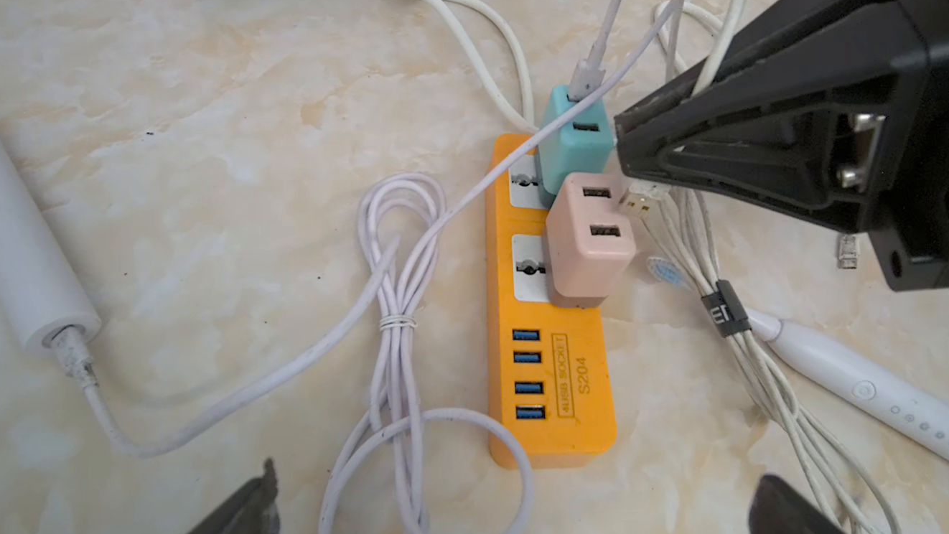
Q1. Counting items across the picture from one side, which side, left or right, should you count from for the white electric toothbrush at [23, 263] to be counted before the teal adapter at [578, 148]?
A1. left

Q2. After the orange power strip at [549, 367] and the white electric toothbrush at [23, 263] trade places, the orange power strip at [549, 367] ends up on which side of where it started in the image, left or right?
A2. left

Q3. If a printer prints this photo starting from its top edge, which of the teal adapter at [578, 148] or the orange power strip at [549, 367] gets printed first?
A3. the teal adapter

